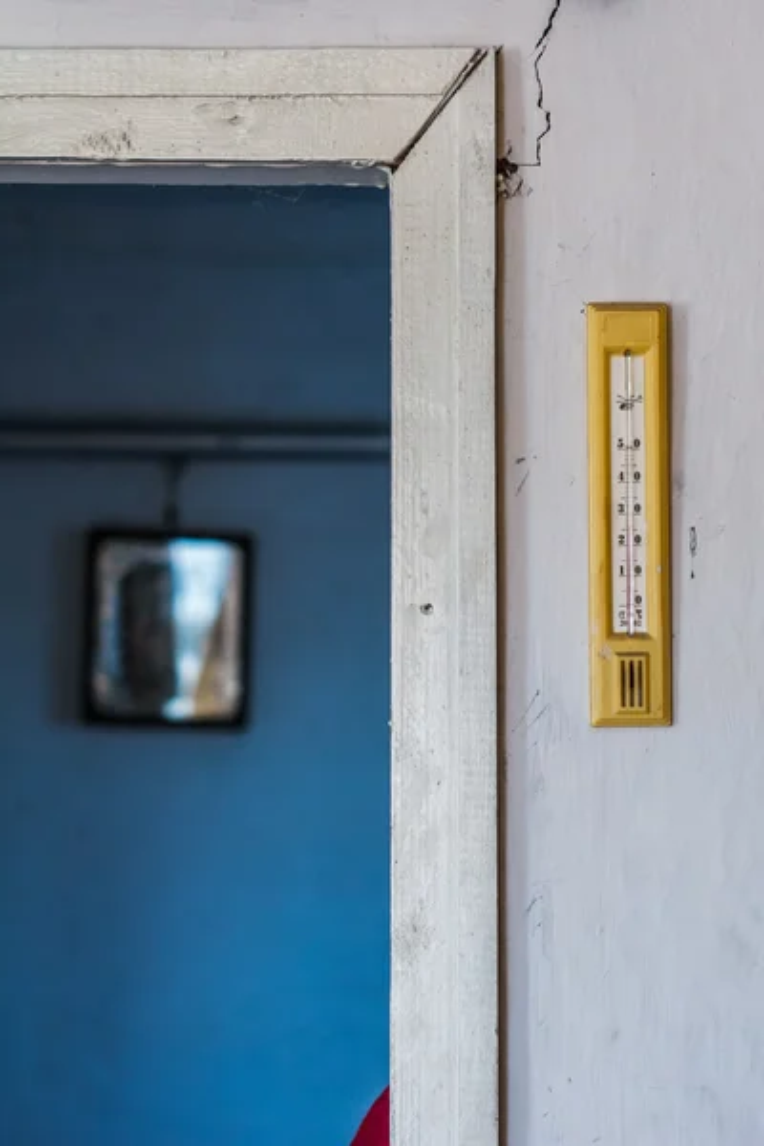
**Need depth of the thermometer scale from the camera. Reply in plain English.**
The estimated depth of the thermometer scale from the camera is 951 mm.

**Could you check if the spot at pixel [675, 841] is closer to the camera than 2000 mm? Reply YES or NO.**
YES

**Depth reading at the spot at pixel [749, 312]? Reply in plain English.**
In camera coordinates, the spot at pixel [749, 312] has a depth of 961 mm.

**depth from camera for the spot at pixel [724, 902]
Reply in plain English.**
The spot at pixel [724, 902] lies at roughly 946 mm from the camera.

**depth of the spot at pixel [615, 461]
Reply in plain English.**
The picture puts the spot at pixel [615, 461] at a depth of 952 mm.

